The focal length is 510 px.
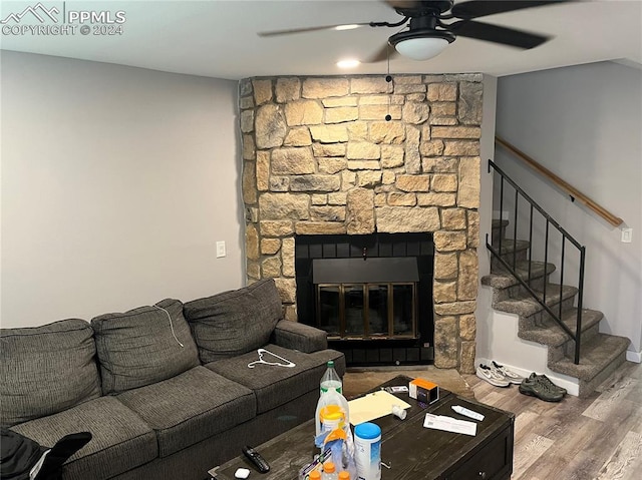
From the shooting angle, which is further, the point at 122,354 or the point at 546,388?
the point at 546,388

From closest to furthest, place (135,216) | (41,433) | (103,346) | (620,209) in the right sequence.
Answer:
1. (41,433)
2. (103,346)
3. (135,216)
4. (620,209)

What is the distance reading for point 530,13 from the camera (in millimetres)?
2184

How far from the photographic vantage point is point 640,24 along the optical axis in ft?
7.83

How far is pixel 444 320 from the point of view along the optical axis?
3.93 m

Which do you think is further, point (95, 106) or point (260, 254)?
point (260, 254)

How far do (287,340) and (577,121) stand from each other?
10.2 ft

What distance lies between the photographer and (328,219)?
3787 mm

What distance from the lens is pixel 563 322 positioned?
413 centimetres

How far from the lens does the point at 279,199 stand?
3.79 m

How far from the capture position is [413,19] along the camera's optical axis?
1.96 meters

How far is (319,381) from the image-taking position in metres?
3.10

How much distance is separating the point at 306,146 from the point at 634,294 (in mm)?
2985

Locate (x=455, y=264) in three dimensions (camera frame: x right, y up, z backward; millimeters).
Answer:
(1028, -183, -3879)

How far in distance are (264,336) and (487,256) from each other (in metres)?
1.96

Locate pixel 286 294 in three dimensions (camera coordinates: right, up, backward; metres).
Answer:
(-0.26, -0.41, -3.88)

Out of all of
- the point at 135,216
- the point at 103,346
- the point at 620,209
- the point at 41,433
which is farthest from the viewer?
the point at 620,209

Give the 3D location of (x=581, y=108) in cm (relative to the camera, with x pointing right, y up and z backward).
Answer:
(222, 112, -433)

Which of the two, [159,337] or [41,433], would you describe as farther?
[159,337]

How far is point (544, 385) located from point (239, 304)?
89.7 inches

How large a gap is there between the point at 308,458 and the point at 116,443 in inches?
34.7

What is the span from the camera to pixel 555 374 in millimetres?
3811

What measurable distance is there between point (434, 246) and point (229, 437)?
2046 mm
